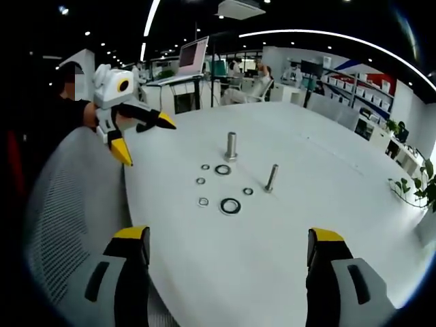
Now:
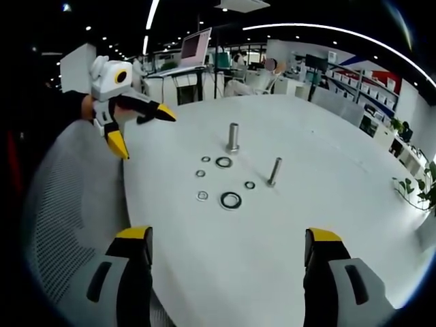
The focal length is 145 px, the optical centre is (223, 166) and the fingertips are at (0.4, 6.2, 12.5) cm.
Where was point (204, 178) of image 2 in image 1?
[204, 185]
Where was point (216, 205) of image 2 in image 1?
[217, 211]
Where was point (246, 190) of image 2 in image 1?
[245, 196]
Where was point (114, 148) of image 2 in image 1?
[118, 155]
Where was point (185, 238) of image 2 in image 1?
[186, 243]
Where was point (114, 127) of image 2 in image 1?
[117, 135]
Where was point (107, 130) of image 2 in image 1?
[111, 137]
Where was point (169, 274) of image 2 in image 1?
[169, 277]
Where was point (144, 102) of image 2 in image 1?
[145, 111]
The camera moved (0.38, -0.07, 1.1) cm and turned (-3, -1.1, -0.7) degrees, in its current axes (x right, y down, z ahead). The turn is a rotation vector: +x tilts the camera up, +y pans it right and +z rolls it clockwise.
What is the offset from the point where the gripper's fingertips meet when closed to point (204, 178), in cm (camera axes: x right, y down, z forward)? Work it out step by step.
In image 1: (204, 185)
Lens distortion: small
Without the rotation = (204, 185) rotated by (3, 1.1, 0.7) degrees = (207, 177)
Disparity in x = 207 - 204 = 3 px, too small to triangulate
Depth ≈ 26.4 cm
Right of the camera = (x - centre x) · depth / focal length = (204 - 223) · 26.4 / 145 = -3.5 cm
Down from the camera = (y - centre y) · depth / focal length = (178 - 166) · 26.4 / 145 = 2.2 cm
From the fingertips = (right, down, depth) - fingertips = (-3.5, 2.2, 26.4) - (0.4, 6.2, 12.5) = (-3.9, -4.0, 13.9) cm
Between the fingers? no
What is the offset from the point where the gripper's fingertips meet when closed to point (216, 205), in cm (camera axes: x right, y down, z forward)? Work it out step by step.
In image 1: (217, 211)
Lens distortion: small
Without the rotation = (217, 211) rotated by (3, 1.1, 0.7) degrees = (219, 203)
Disparity in x = 219 - 216 = 3 px, too small to triangulate
Depth ≈ 22.0 cm
Right of the camera = (x - centre x) · depth / focal length = (216 - 223) · 22.0 / 145 = -1.1 cm
Down from the camera = (y - centre y) · depth / focal length = (205 - 166) · 22.0 / 145 = 5.9 cm
From the fingertips = (right, down, depth) - fingertips = (-1.1, 5.9, 22.0) - (0.4, 6.2, 12.5) = (-1.5, -0.3, 9.5) cm
Between the fingers? no
